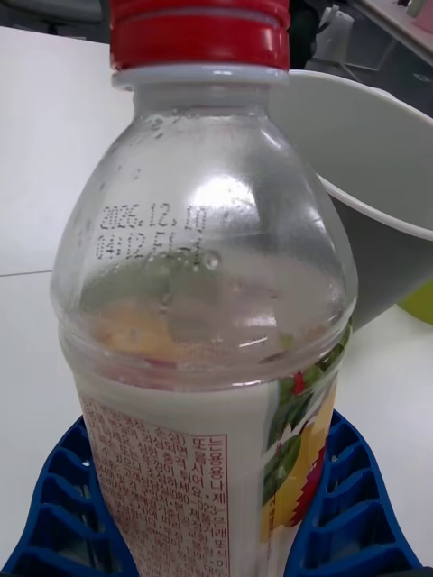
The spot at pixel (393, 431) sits thirty-seven centimetres from the camera.
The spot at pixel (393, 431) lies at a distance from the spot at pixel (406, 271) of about twenty-two centimetres.
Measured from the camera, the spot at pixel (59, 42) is seventy-one centimetres away.
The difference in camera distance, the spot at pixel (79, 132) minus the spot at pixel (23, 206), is twelve centimetres.
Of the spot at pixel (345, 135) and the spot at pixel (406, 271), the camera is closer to the spot at pixel (406, 271).
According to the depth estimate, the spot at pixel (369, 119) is thirty-four centimetres from the camera.
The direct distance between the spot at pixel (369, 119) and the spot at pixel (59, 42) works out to sixty-eight centimetres.
